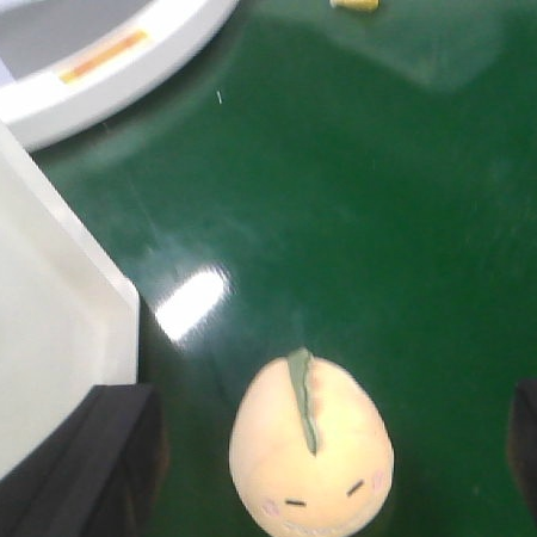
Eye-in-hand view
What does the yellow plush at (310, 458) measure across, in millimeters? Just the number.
73
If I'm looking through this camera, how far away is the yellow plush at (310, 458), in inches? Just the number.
10.1
